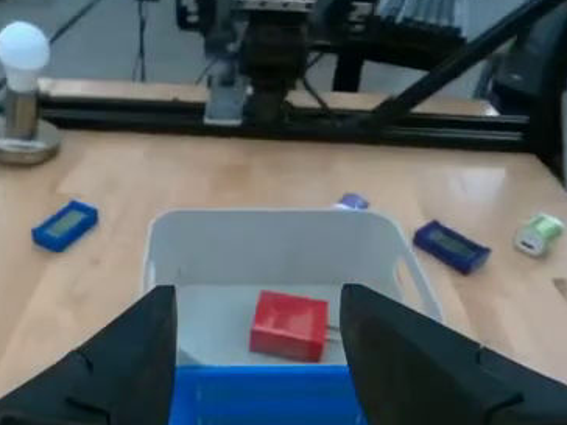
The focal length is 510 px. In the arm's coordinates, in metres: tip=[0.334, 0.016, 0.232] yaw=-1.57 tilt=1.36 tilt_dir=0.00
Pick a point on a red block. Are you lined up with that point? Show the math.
Red block: pixel (292, 324)
Going straight down, the gripper lands: below the picture
Gap right in the picture ≈ 0.055 m
Gap up in the picture ≈ 0.197 m
Picture right, in the arm's axes = (cos(yaw), sin(yaw)) = (cos(-1.57), sin(-1.57)) = (0.001, -1.000)
Picture up, in the arm's axes = (-sin(yaw), cos(yaw)) = (1.000, 0.001)
Move = gap right * picture right + gap up * picture up = 0.055 * (0.001, -1.000) + 0.197 * (1.000, 0.001) = (0.197, -0.055) m
Target = tip + move = (0.334, 0.016) + (0.197, -0.055) = (0.531, -0.039) m
Distance to move = sqrt(0.197^2 + (-0.055)^2) = 0.205 m
Lined up (within 0.02 m)? 0.205 >= 0.02, so no
